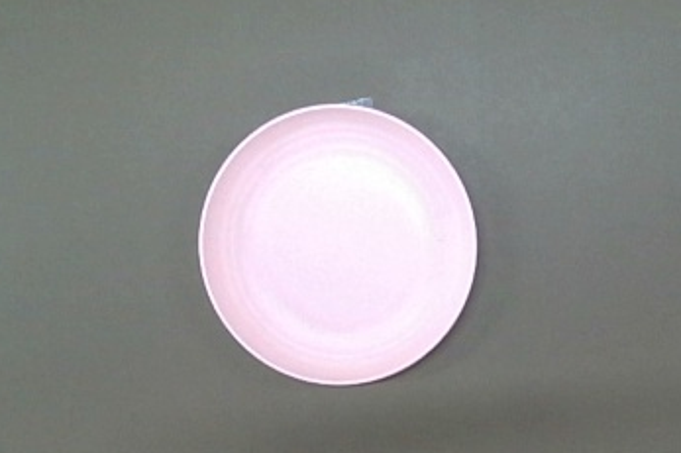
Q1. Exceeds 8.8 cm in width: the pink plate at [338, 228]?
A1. Yes

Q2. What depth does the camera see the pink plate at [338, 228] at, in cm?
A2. The camera sees the pink plate at [338, 228] at a depth of 55.6 cm.

